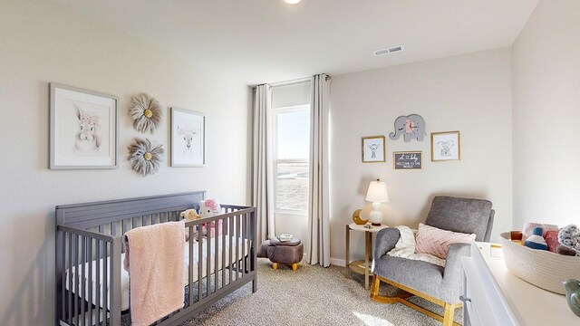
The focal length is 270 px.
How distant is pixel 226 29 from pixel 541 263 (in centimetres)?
252

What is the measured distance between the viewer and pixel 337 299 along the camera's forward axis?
8.48 ft

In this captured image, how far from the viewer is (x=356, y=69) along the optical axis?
10.9ft

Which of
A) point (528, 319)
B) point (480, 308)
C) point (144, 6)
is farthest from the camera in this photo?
point (144, 6)

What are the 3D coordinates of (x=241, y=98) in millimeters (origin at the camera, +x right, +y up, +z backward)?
(-700, 935, -3910)

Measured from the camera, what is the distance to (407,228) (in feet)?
9.00

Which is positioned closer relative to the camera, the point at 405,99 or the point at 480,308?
the point at 480,308

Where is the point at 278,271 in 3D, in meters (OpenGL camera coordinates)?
(-0.14, -1.32, -3.29)

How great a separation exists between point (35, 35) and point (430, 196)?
374cm

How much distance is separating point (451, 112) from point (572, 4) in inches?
61.5

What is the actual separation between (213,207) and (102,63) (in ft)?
5.39

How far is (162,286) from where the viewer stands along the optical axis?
1.82m

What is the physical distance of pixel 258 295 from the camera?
8.79ft

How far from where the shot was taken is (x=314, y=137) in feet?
11.6

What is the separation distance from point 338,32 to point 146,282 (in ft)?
7.98

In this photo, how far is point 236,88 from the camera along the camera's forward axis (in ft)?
12.5

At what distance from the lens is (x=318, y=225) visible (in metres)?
3.53

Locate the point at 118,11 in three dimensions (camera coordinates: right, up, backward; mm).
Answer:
(-1326, 1172, -2092)

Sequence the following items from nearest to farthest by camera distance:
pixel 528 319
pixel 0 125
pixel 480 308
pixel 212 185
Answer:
pixel 528 319
pixel 480 308
pixel 0 125
pixel 212 185

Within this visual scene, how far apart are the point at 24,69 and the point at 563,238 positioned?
3039 mm

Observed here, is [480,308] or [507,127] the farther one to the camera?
[507,127]

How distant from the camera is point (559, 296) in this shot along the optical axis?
90cm
